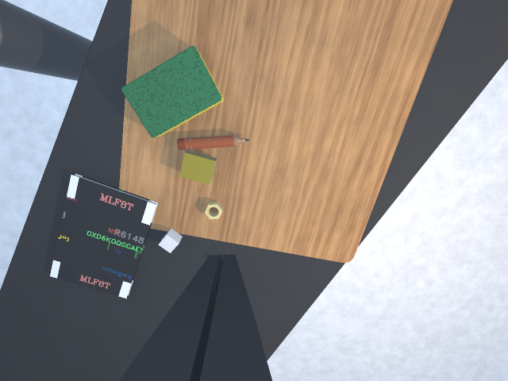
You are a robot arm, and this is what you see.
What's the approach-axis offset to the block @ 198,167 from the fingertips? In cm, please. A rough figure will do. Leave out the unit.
24
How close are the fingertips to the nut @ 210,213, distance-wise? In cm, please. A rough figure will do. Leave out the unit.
27
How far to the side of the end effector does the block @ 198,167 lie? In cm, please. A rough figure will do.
left by 6
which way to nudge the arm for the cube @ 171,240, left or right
left
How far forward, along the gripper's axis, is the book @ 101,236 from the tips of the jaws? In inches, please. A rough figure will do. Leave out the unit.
10
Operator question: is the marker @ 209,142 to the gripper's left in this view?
yes
